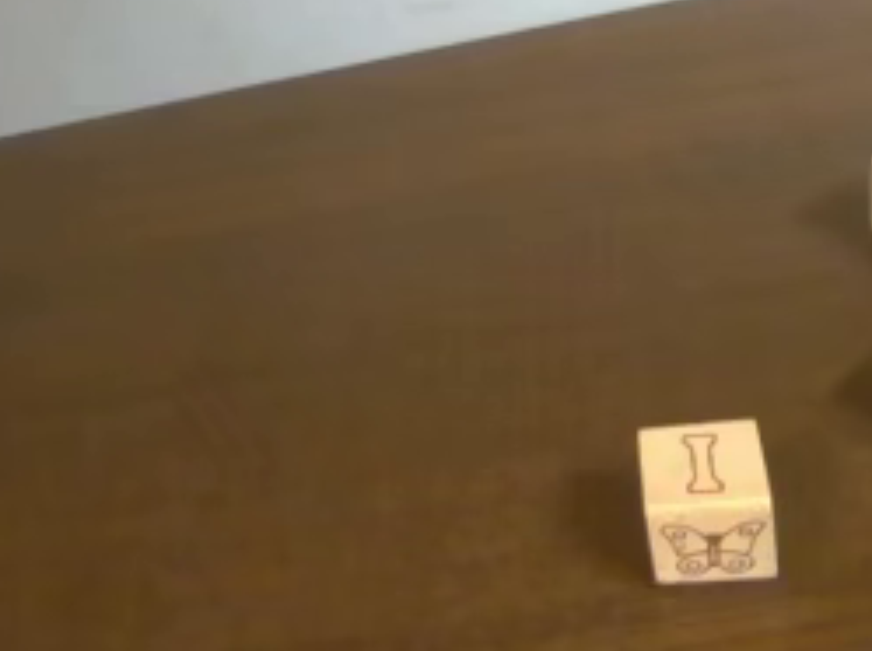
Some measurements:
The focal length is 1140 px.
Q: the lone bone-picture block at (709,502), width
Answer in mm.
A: Approximately 31 mm.
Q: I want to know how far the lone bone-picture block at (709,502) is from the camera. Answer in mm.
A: I'd say 273 mm.
